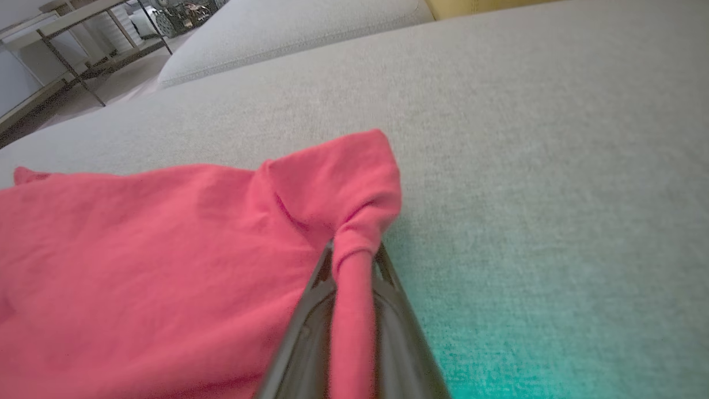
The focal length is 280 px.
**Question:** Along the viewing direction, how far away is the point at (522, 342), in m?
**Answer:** about 0.085 m

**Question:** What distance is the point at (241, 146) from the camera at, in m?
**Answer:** about 0.188 m

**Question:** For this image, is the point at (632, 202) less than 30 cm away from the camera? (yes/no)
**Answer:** yes

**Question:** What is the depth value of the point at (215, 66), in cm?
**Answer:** about 52.2 cm

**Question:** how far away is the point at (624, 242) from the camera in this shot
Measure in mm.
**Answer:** about 98 mm

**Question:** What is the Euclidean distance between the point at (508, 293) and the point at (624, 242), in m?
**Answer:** about 0.046 m

